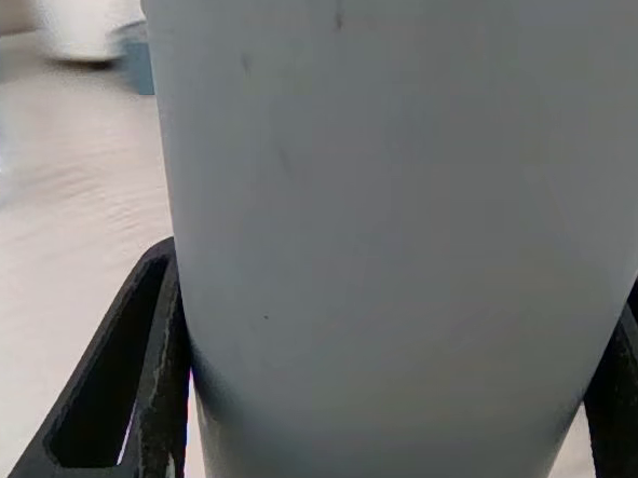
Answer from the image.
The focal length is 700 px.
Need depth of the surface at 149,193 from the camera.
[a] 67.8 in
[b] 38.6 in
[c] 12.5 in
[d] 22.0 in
d
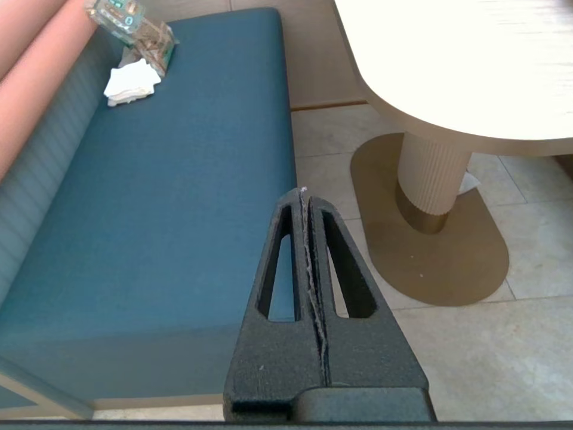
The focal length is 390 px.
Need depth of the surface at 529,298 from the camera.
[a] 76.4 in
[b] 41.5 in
b
